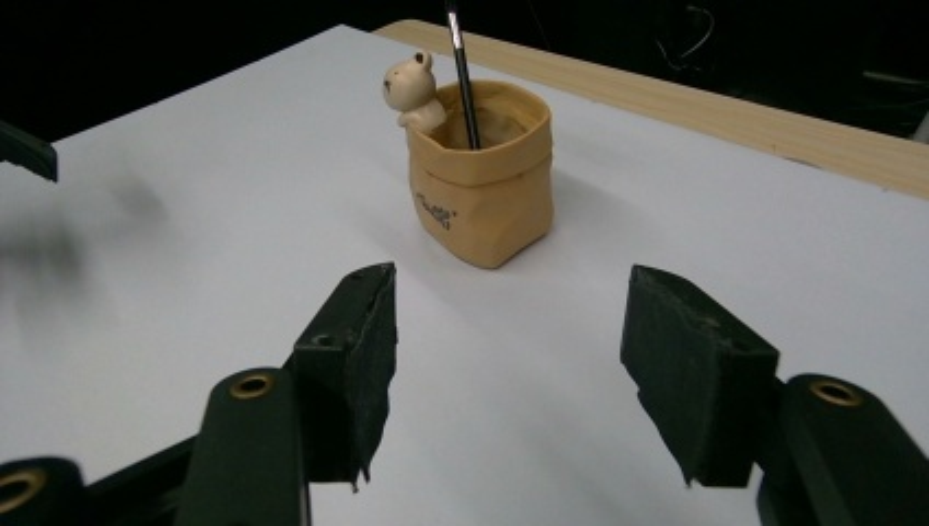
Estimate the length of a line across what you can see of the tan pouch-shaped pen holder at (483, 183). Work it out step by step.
Real size ≈ 10.5 cm
Edge pixels: (477, 79), (482, 268)
Size in the image = √((482 − 477)² + (268 − 79)²) = 189 px
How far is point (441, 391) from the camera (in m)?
0.217
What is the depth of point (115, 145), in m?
0.464
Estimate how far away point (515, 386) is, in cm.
21.2
